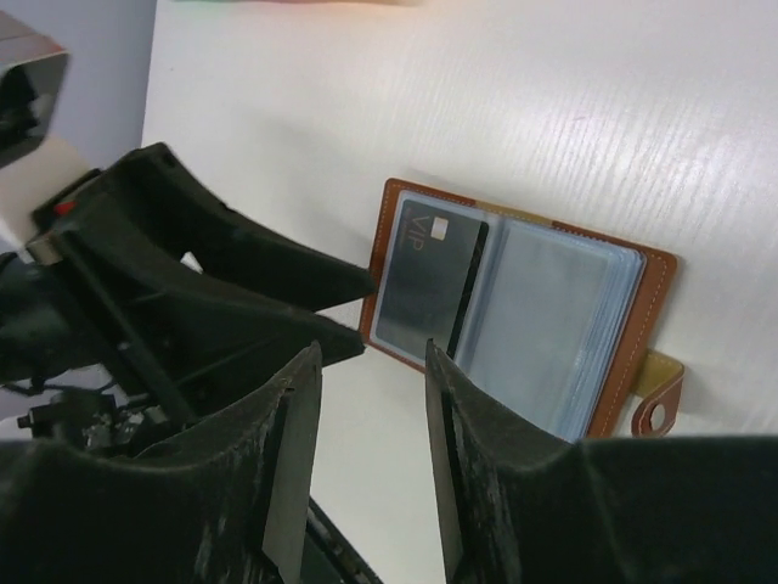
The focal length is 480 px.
the grey credit card located at (439,243) depth (from camera) (cm)	26.5
the wallet located at (543,307) forward separation from the gripper tips along the tool axis (cm)	5.9
the wallet located at (543,307) left/right of gripper	right
